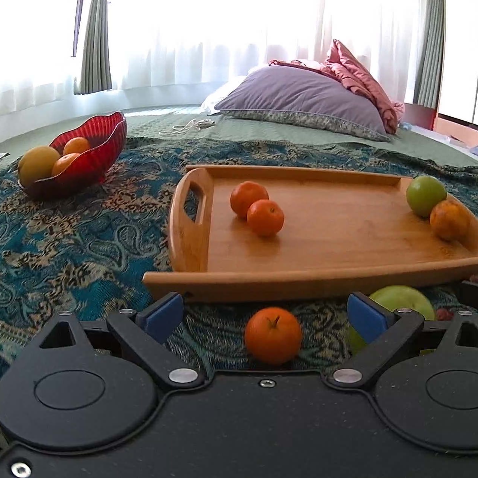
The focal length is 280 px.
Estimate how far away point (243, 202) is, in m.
0.28
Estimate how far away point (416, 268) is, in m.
0.21
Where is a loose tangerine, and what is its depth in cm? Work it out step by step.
Position in the image: (273, 336)
Edge pixels: (244, 330), (302, 340)
Span in pixels = √((302 - 244)² + (340 - 330)²) = 59 px
Real span ≈ 3.4 cm
Distance = focal length · real span / span in pixels = 280 · 3.4 / 59 = 16.1 cm
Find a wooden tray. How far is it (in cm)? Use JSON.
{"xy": [343, 276], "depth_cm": 19.7}
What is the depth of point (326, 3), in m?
1.30
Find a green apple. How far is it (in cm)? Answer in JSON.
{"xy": [426, 195], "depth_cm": 31.8}
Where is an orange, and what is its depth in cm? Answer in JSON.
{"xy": [449, 220], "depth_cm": 26.8}
